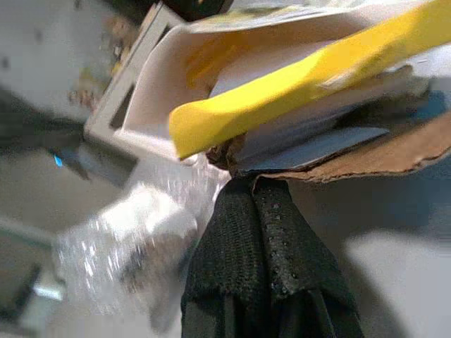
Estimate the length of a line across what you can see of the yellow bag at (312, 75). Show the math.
Actual span ≈ 1.2 cm
Endpoints: (305, 58), (321, 97)
Span in the image = √((321 - 305)² + (97 - 58)²) = 42 px
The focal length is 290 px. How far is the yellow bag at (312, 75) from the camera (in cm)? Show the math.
Depth = focal length × actual span / span in the image = 290 × 1.2 / 42 = 8.3 cm
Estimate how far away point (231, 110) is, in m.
0.078
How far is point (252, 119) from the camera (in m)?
0.079
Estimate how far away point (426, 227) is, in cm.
8.2
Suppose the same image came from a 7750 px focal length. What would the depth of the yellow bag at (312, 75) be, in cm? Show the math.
Depth = focal length × actual span / span in the image = 7750 × 1.2 / 42 = 221.4 cm
